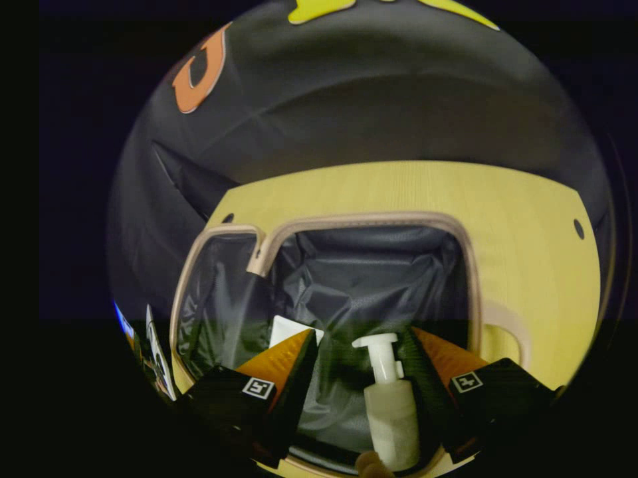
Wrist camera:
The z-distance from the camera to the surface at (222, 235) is 34 cm.
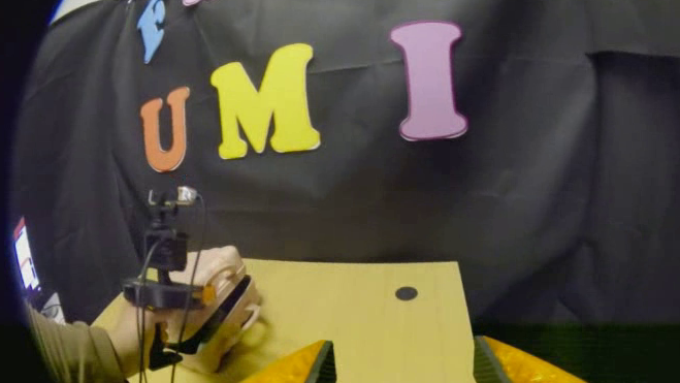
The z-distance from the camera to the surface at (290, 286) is 88 cm.
